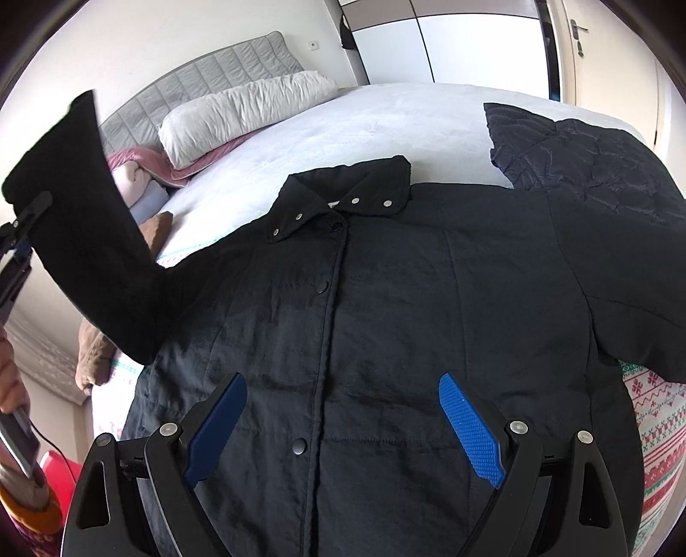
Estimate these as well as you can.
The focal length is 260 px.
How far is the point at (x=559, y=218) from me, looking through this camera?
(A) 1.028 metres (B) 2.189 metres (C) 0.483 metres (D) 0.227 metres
D
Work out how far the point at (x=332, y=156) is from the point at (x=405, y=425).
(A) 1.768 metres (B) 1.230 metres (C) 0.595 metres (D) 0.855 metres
C
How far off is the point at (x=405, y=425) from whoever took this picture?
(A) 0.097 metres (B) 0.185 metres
B
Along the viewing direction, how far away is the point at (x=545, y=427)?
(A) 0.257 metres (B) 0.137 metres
B
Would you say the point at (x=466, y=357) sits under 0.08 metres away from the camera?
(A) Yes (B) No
B
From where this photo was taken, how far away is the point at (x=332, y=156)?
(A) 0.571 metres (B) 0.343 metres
A
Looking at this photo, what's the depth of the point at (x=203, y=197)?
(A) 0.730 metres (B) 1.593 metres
A
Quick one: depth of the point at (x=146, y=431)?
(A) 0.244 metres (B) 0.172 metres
A
